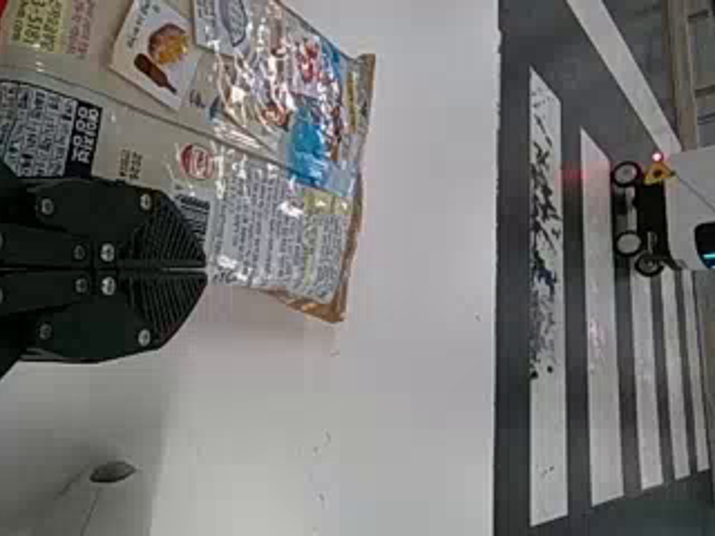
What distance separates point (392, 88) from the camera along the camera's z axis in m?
0.407

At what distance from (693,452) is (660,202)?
269.4 cm

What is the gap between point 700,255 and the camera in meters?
3.096

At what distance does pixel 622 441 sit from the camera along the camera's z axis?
3.035 metres

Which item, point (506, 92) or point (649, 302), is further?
point (649, 302)

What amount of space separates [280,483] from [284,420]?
0.035m

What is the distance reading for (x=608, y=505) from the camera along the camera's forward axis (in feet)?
9.005

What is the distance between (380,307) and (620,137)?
408.5cm

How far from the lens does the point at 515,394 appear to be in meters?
2.078

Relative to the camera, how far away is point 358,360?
13.41 inches

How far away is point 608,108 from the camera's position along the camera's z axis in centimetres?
363.3

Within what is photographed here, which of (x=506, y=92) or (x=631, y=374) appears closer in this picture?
(x=506, y=92)

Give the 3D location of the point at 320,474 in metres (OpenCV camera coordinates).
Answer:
(-0.023, 0.130, 0.304)

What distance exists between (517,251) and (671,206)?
1635mm

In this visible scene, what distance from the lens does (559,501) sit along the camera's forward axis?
2.281 meters

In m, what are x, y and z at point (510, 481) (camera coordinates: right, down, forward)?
(0.621, 0.868, 1.967)

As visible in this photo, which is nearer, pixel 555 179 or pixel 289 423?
pixel 289 423

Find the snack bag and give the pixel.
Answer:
(255, 144)
